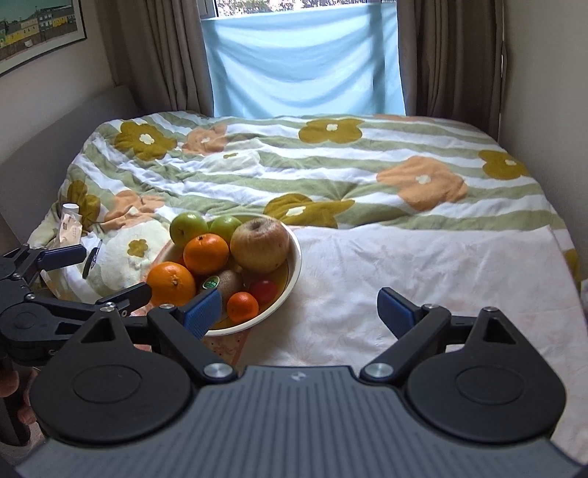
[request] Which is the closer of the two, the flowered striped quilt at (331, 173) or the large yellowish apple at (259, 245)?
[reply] The large yellowish apple.
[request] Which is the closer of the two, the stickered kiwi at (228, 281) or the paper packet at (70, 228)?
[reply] The stickered kiwi.
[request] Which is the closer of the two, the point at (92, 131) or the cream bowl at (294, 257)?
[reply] The cream bowl at (294, 257).
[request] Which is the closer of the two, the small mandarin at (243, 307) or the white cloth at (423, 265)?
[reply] The small mandarin.
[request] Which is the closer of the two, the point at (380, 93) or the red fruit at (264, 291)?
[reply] The red fruit at (264, 291).
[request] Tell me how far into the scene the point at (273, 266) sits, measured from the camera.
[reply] 12.7 inches.
